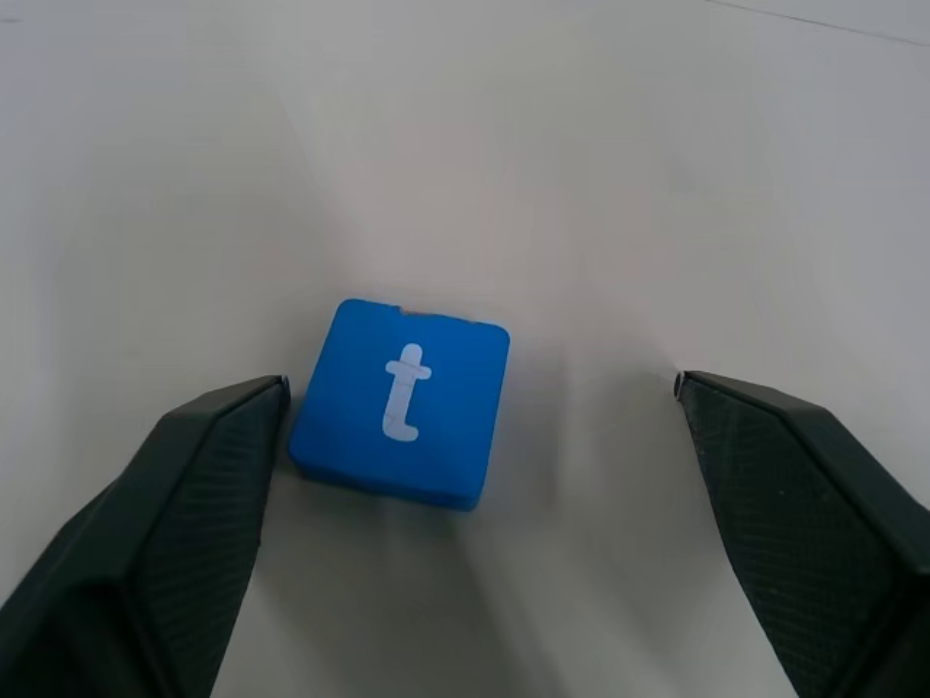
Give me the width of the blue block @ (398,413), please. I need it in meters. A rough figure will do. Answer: 0.03 m.
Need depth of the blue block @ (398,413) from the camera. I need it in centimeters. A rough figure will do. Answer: 9 cm.
